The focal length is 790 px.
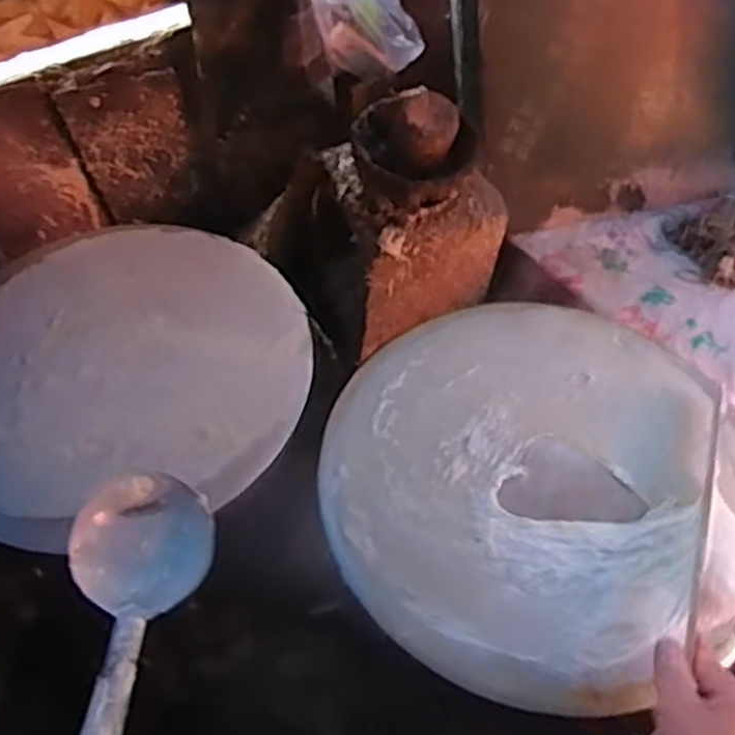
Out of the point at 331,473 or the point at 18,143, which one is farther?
the point at 18,143

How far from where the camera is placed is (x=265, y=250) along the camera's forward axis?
1.071m

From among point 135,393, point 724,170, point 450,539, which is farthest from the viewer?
point 724,170

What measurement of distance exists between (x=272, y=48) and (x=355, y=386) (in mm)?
434

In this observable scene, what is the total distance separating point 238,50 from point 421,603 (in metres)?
0.649

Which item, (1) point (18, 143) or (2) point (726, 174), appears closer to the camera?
(1) point (18, 143)

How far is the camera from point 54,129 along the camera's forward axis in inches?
38.91

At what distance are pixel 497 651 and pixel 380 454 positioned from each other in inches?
7.25

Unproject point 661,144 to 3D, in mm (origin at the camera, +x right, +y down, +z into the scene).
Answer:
(384, -292, 1032)

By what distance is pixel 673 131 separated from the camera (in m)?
1.027

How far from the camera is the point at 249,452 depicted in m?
0.714

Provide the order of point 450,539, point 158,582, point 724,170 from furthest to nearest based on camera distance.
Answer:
point 724,170 > point 450,539 > point 158,582

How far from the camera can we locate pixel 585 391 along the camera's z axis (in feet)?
2.423

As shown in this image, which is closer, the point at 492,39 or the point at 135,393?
the point at 135,393

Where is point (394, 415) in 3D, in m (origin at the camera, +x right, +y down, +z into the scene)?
(0.024, 0.043, 0.729)

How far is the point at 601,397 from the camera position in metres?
0.734

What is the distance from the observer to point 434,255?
98.2 centimetres

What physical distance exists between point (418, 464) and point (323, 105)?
0.514 meters

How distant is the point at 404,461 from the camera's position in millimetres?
698

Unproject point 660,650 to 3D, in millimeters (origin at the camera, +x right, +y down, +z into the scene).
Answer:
(196, 188, 556)

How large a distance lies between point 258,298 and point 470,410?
0.247 m

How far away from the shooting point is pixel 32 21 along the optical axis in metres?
0.874

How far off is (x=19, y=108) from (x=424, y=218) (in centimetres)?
52.2
